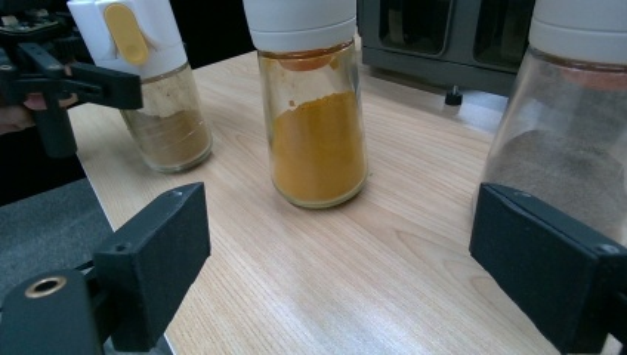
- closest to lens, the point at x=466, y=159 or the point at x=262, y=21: The point at x=262, y=21.
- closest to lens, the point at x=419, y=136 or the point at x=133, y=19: The point at x=133, y=19.
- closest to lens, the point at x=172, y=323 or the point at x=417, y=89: The point at x=172, y=323.
